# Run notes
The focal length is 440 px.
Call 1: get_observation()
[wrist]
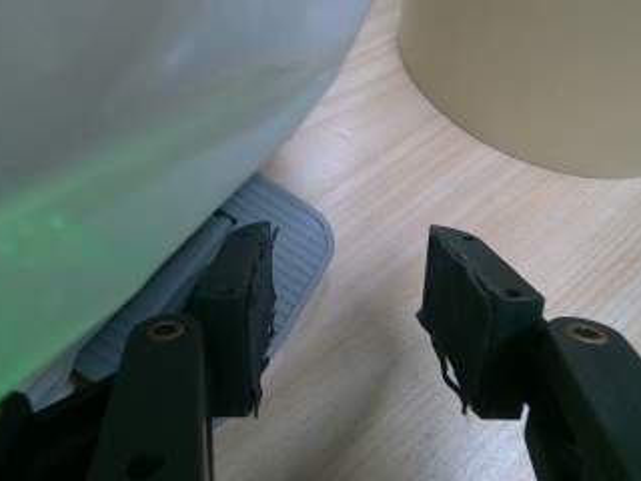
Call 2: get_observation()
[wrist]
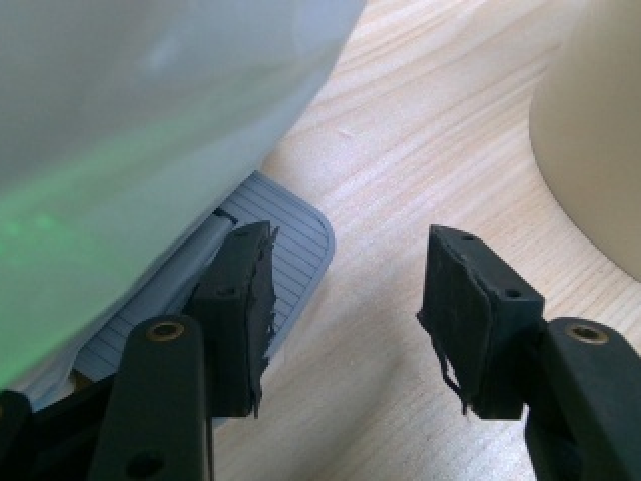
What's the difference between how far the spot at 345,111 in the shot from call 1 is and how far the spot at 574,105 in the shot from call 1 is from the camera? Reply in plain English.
Around 2.6 centimetres deeper.
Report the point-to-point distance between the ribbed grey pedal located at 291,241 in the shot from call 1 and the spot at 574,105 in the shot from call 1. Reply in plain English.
I get 9.7 centimetres.
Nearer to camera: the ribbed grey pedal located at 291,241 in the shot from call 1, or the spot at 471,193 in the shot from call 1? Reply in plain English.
Going with the ribbed grey pedal located at 291,241 in the shot from call 1.
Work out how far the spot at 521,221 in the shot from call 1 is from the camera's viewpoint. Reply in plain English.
Its depth is about 14.5 centimetres.
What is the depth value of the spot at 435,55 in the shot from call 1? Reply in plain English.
15.8 centimetres.
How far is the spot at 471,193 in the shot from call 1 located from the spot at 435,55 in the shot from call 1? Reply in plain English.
About 5.3 centimetres.
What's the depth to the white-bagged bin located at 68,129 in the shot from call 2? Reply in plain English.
It's roughly 12.7 centimetres from the lens.
